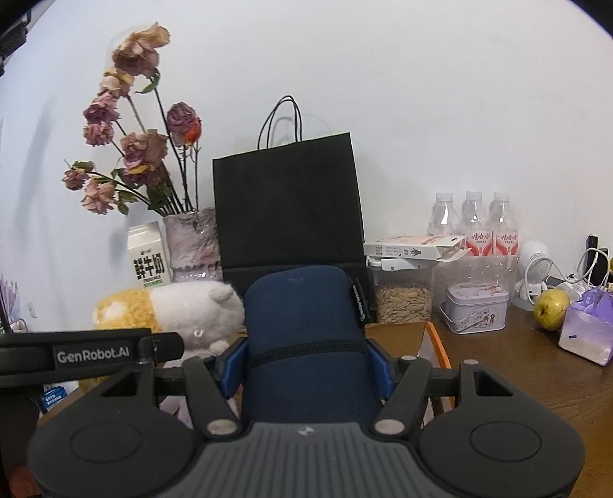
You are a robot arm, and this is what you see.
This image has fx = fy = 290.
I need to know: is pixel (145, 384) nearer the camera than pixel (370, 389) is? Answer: Yes.
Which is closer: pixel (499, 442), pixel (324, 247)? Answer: Pixel (499, 442), I think.
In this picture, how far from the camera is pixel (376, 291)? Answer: Somewhere near 46.2 cm.
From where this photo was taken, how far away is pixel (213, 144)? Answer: Roughly 54.1 cm from the viewpoint.
